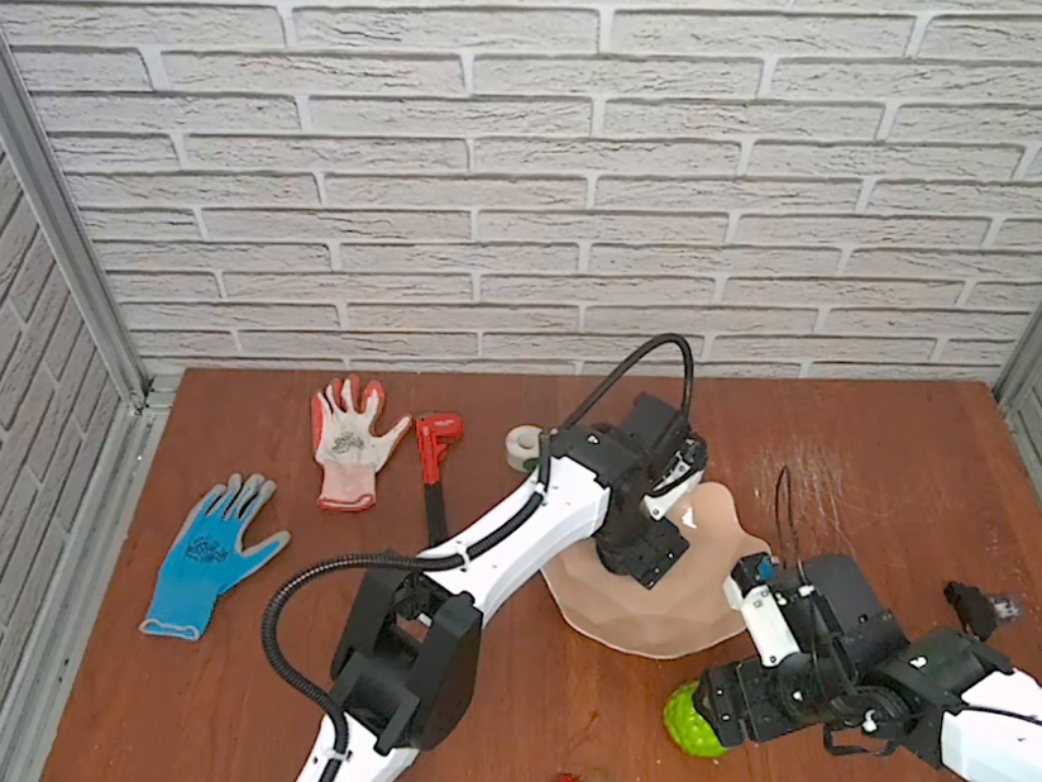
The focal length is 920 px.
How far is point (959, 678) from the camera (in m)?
0.584
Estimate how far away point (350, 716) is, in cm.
66.2
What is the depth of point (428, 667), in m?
0.637
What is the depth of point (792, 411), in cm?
123.0
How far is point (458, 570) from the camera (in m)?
0.663
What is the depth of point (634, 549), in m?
0.938
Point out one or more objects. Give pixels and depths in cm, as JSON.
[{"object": "black utility knife", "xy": [978, 613], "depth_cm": 101.5}, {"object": "red white work glove", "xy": [352, 443], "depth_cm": 116.1}]
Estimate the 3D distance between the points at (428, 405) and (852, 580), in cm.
70.0
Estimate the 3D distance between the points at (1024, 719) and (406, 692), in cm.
39.5
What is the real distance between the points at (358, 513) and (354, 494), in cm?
2.3
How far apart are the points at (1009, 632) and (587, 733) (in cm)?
49.1
